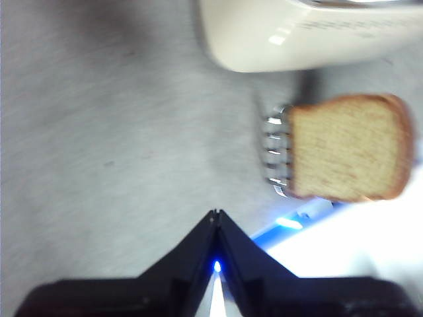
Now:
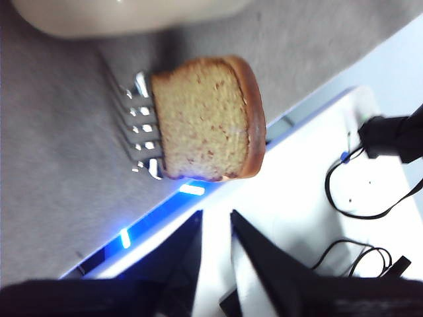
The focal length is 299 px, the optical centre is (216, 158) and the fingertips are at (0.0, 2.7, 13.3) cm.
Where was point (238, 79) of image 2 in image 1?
[401, 115]
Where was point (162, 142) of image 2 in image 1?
[292, 164]
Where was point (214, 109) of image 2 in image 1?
[366, 139]
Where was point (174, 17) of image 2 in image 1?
[320, 59]
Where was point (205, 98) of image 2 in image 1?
[357, 129]
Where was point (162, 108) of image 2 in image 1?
[301, 135]
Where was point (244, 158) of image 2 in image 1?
[398, 184]
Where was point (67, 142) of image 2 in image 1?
[221, 156]
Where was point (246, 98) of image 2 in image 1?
[409, 132]
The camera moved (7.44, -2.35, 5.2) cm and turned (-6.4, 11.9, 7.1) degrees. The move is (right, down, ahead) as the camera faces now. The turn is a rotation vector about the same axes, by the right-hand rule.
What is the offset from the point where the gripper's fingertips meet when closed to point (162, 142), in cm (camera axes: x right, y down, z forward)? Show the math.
Match in image 1: (292, 164)
Lens distortion: small
With the camera's turn undone = (292, 164) rotated by (6.4, -11.9, -7.1) degrees = (227, 125)
Disparity in x = 227 - 162 = 65 px
Pixels from centre = 227 - 216 = 11 px
Depth = (focal length · move right - pixels from centre · move ahead) / disparity = (299 · 7.44 - 11 · 5.2) / 65 = (2224.56 - 57.2) / 65 = 2167.36 / 65 = 33.3 cm
Right of the camera = (x - centre x) · depth / focal length = (162 - 216) · 33.3 / 299 = -6.0 cm
Down from the camera = (y - centre y) · depth / focal length = (142 - 158) · 33.3 / 299 = -1.8 cm
From the fingertips = (right, down, depth) - fingertips = (-6.0, -1.8, 33.3) - (0.0, 2.7, 13.3) = (-6.0, -4.5, 20.0) cm
Would the fingertips close on that exact spot? no
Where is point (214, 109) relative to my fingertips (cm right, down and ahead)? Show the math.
Match in image 1: (366, 139)
Lens distortion: small
With the camera's turn undone = (366, 139) rotated by (6.4, -11.9, -7.1) degrees = (291, 94)
Disparity in x = 291 - 214 = 77 px
Pixels from centre = 291 - 216 = 75 px
Depth = (focal length · move right - pixels from centre · move ahead) / disparity = (299 · 7.44 - 75 · 5.2) / 77 = (2224.56 - 390) / 77 = 1834.56 / 77 = 23.8 cm
Right of the camera = (x - centre x) · depth / focal length = (214 - 216) · 23.8 / 299 = -0.2 cm
Down from the camera = (y - centre y) · depth / focal length = (109 - 158) · 23.8 / 299 = -3.9 cm
From the fingertips = (right, down, depth) - fingertips = (-0.2, -3.9, 23.8) - (0.0, 2.7, 13.3) = (-0.2, -6.6, 10.5) cm
Would the fingertips close on that exact spot? no
